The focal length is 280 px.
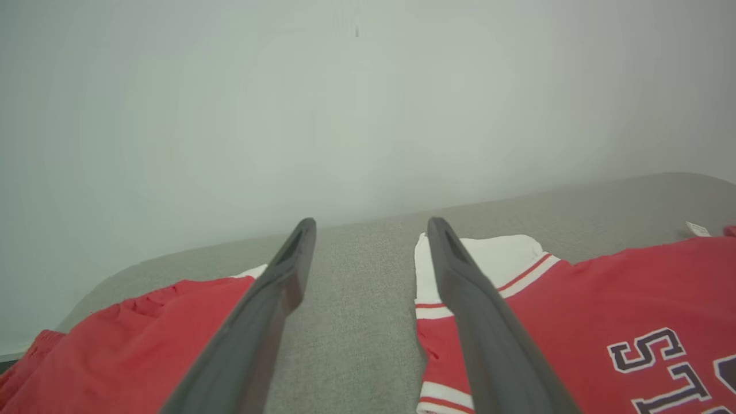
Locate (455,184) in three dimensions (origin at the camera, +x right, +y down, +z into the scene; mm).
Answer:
(178, -73, 574)

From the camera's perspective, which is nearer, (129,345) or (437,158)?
(129,345)

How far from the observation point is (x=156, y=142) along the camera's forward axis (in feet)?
1.41

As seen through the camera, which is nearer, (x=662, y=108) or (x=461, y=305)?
(x=461, y=305)

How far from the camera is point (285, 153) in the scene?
18.83 inches

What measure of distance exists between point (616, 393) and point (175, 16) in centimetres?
61.9

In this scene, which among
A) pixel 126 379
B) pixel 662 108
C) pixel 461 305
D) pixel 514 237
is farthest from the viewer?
pixel 662 108

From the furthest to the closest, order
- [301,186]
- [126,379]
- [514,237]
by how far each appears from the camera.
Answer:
[301,186]
[514,237]
[126,379]

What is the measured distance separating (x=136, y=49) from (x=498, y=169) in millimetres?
648

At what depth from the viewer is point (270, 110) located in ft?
1.45

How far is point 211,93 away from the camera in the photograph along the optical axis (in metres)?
0.41

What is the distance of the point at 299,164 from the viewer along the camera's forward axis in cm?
49.1

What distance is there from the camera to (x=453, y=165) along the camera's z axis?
554 mm

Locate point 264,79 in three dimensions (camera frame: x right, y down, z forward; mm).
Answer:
(-160, -215, 421)

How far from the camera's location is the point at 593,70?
0.52m

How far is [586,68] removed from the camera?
0.51m

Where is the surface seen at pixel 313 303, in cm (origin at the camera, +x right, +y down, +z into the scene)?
(-5.4, 8.2, 27.0)

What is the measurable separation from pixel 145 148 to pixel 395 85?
416mm

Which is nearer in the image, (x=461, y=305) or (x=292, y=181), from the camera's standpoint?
(x=461, y=305)

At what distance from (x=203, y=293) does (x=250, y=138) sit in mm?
306

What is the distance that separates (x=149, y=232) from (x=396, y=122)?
1.602ft

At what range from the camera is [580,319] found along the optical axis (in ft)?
0.75

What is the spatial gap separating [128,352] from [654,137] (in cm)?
99.4
